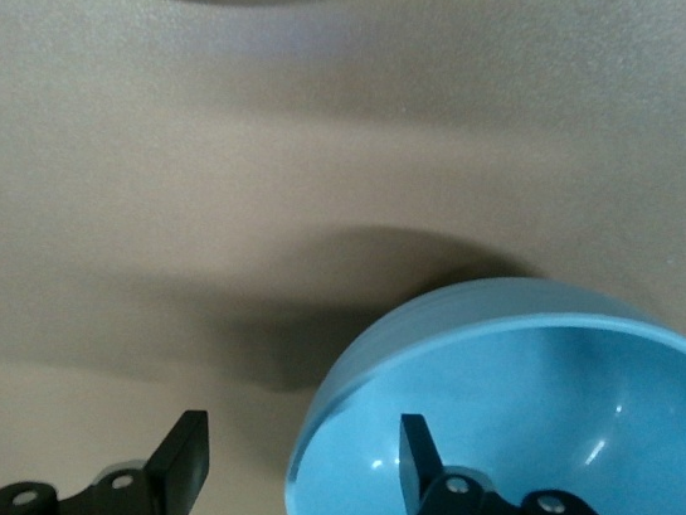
> Give the depth of the spot at pixel (648, 237) relative to the camera. (Unit: inches) Round it. Answer in JSON.
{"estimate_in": 6}
> Depth reading at the spot at pixel (672, 131), in inches? Round it. Answer in JSON.
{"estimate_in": 6}
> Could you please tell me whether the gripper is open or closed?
The gripper is open, with a clear gap between its two black fingers.
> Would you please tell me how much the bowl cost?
I'm sorry, but I can't tell the bowl's price from a photo.
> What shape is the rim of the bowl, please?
The visible part of the bowl's rim is curved and looks round.
> How far off is the blue bowl at (533, 426) from whoever took this picture, in inches? Round it. Answer in JSON.
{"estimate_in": 8}
